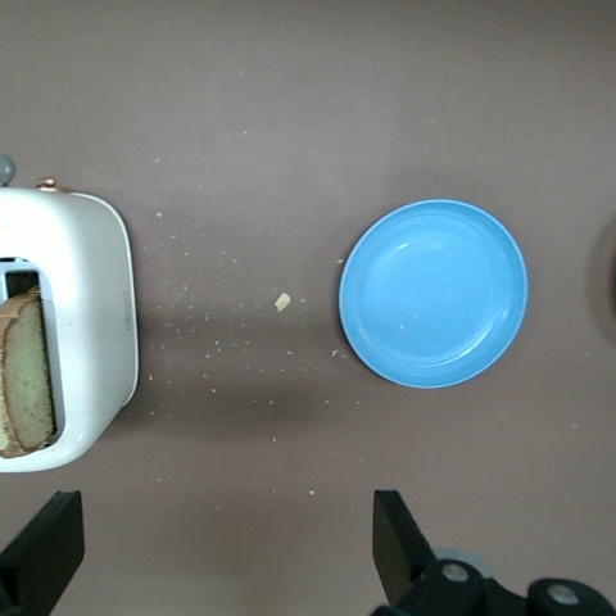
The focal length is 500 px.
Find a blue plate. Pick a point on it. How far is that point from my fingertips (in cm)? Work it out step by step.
Where the fingertips would meet: at (229, 501), depth ≈ 16.4 cm
Blue plate: at (434, 279), depth ≈ 52.7 cm
Ahead = object depth - fingertip depth = 52.7 - 16.4 = 36.3 cm
Right of the fingertips ≈ 19.5 cm
Down from the fingertips ≈ -9.9 cm
Straight-line distance = sqrt(ahead^2 + right^2 + down^2) = sqrt(36.3^2 + 19.5^2 + (-9.9)^2) = 42.4 cm
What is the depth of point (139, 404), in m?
0.55
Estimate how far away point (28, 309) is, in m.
0.35
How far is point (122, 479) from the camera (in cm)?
56.4
